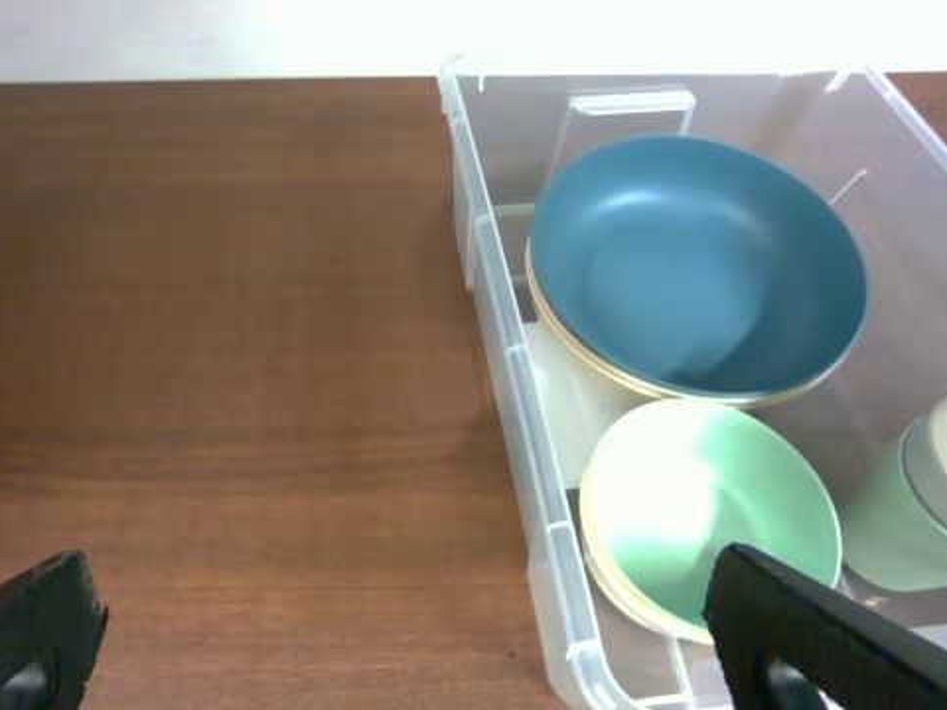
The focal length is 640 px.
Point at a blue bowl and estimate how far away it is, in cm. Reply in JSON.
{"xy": [699, 279], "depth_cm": 44.5}
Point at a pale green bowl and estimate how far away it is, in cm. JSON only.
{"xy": [699, 484], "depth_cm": 37.8}
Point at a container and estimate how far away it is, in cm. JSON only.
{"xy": [831, 125], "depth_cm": 43.4}
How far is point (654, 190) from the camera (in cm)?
45.7
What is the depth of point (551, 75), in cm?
42.3
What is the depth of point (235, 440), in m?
0.408
